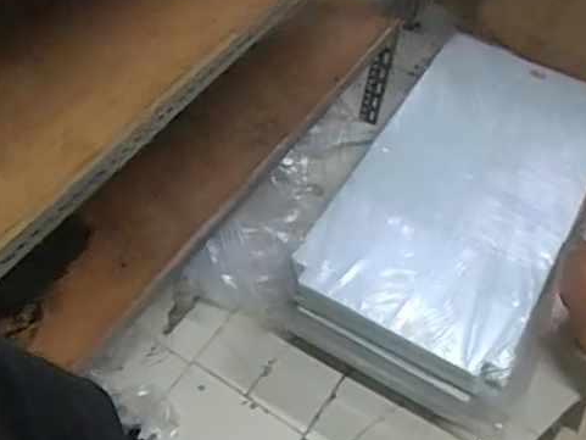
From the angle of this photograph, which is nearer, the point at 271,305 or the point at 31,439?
the point at 31,439

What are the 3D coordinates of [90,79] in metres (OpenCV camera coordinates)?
(-0.287, -0.198, 0.985)

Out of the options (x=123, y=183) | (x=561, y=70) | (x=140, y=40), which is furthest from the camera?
(x=561, y=70)

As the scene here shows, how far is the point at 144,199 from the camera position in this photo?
1222 millimetres

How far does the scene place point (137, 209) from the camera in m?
1.210

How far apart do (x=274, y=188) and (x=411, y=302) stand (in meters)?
0.481

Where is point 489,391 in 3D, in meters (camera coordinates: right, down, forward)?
(0.367, 0.324, 1.339)

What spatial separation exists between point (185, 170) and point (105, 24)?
1.149ft

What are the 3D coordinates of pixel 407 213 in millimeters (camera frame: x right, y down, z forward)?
(232, -11, 1459)

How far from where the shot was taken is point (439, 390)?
1401 mm

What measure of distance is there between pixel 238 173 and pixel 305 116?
201mm

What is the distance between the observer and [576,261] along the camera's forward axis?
141.3 cm

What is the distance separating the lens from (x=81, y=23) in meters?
1.026

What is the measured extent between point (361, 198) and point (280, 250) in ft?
0.729

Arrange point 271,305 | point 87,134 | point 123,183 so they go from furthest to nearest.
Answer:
point 271,305
point 123,183
point 87,134

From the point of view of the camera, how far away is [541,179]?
1572 mm

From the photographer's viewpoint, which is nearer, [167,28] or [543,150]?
[167,28]

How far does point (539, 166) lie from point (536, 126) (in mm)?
136

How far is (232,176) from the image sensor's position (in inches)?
53.23

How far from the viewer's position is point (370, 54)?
5.565 ft

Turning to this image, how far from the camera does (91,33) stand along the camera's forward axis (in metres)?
1.034

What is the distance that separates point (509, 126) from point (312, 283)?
616 millimetres

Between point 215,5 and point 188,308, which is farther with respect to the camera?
point 188,308
